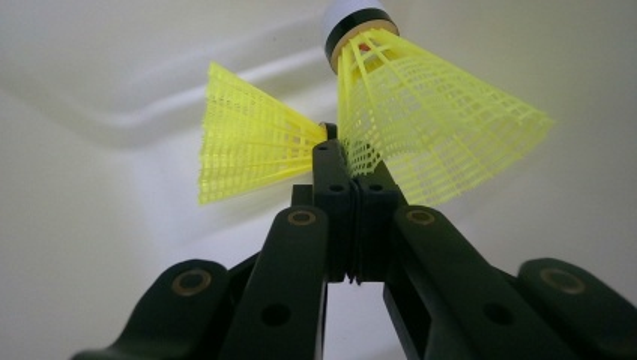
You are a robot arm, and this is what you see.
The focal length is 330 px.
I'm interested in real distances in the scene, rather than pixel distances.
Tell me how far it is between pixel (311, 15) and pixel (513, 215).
16.3 centimeters.
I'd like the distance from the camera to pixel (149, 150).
17.9 centimeters.
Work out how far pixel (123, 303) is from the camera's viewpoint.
17.6 centimeters.
